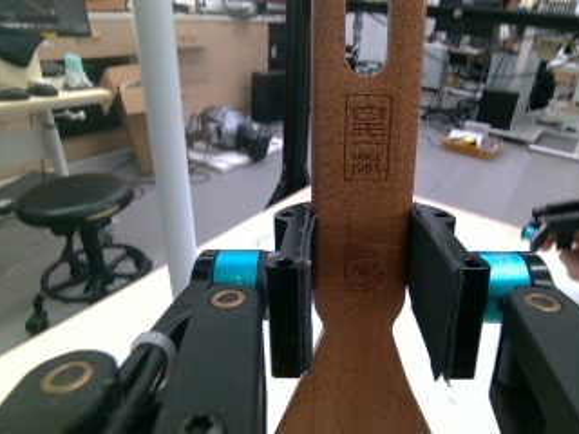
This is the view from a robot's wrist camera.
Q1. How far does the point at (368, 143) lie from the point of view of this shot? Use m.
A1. Depth: 0.087 metres.

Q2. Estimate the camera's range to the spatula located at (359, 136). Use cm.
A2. The spatula located at (359, 136) sits about 8.7 centimetres away.

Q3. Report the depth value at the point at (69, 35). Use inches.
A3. Roughly 68.8 inches.

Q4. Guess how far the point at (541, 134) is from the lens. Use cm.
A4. The camera is 372.2 centimetres from the point at (541, 134).

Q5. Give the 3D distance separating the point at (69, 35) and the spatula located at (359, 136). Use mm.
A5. About 2056 millimetres, straight-line.

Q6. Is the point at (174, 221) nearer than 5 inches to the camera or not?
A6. no

